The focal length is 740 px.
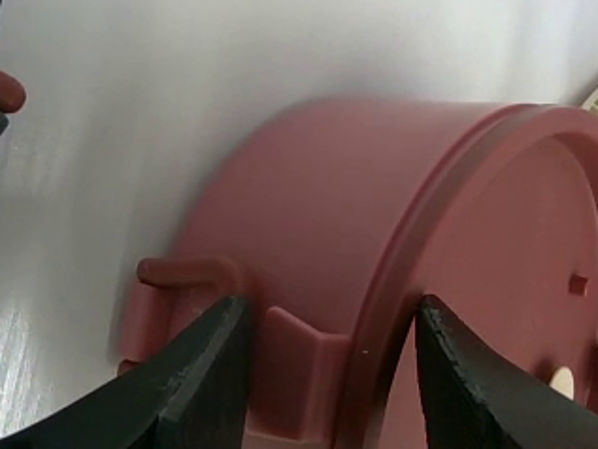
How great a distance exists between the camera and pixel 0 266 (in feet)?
0.506

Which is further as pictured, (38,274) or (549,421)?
(38,274)

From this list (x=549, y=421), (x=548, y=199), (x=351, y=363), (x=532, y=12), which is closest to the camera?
(x=549, y=421)

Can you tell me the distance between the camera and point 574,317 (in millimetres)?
219

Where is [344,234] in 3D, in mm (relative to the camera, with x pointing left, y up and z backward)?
(-9, -2, -147)

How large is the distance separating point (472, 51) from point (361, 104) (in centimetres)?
9.8

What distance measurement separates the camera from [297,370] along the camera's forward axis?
0.136m

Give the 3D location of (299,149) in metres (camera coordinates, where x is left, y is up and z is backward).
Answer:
(0.000, 0.018, -0.176)

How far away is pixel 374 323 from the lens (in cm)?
13.6

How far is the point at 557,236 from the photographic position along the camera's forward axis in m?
0.201

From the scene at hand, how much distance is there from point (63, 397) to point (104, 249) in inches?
1.36

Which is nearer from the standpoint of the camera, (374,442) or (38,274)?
(374,442)

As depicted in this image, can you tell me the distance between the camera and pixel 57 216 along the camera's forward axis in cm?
16.2

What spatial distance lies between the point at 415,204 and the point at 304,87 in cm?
8.0

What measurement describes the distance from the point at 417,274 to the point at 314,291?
0.021 m

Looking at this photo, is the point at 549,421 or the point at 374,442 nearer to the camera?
the point at 549,421

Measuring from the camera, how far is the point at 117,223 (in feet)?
0.568

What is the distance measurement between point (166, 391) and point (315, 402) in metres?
0.044

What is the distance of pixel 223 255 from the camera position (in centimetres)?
16.6

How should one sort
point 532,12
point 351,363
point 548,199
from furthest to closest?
point 532,12, point 548,199, point 351,363

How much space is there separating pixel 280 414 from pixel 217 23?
10.0cm

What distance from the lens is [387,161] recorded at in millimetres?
156

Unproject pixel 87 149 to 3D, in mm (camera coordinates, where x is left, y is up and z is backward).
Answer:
(47, 17, -165)
